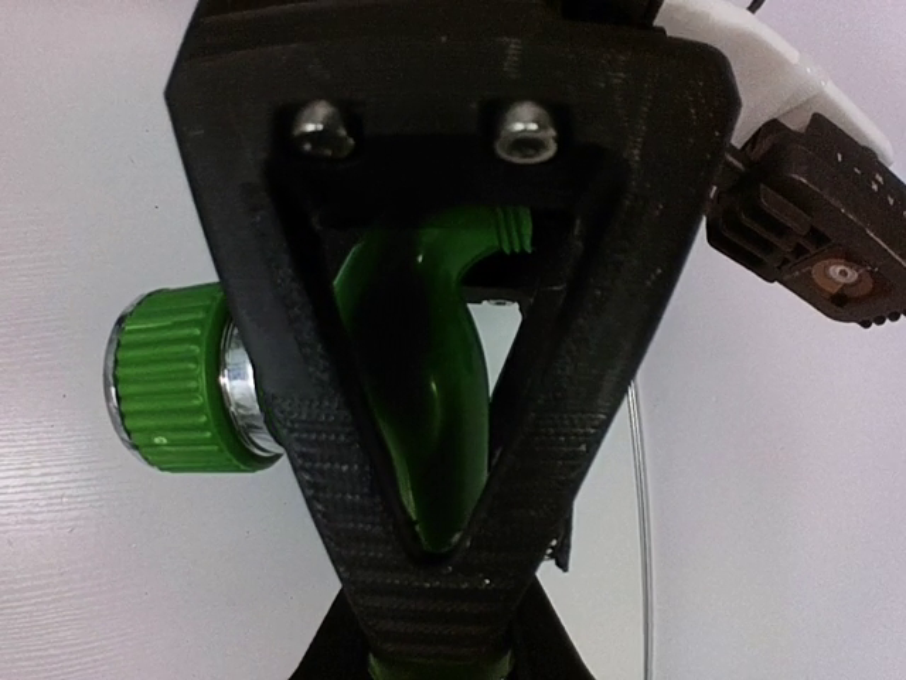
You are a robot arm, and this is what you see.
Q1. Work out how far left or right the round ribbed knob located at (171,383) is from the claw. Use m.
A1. Left 0.045 m

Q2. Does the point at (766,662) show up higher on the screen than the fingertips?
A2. No

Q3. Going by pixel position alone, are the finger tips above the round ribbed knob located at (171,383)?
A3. No

